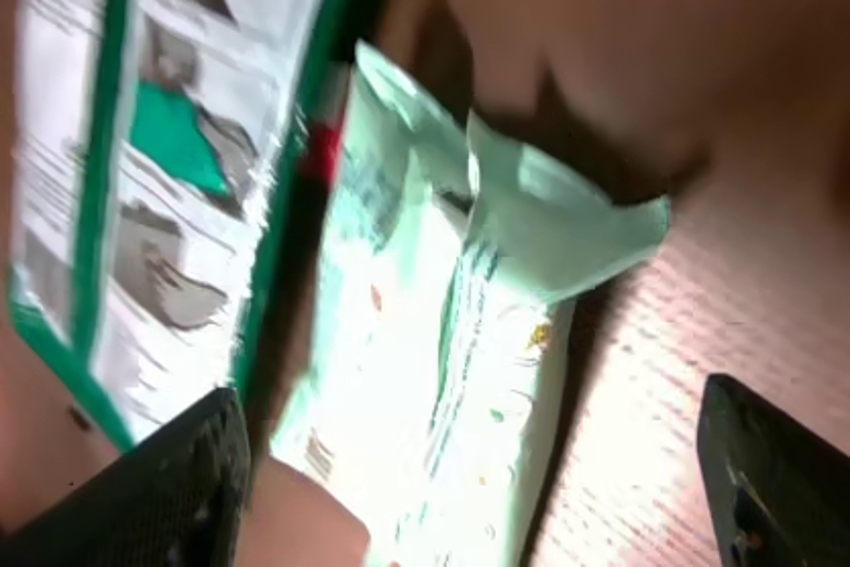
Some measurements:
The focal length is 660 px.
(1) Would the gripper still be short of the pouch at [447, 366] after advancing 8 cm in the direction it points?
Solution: No.
